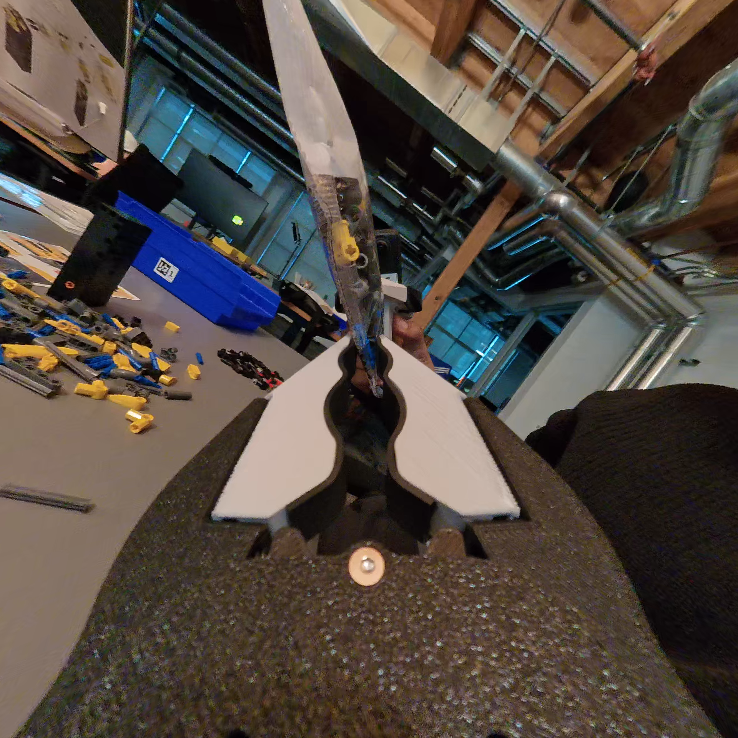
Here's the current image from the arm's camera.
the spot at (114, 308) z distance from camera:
1.2 ft.
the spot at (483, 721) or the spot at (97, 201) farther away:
The spot at (97, 201).
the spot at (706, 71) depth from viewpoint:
6.4 ft.
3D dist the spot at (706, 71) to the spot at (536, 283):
7.9 ft.
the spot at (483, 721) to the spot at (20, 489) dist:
0.6 ft.
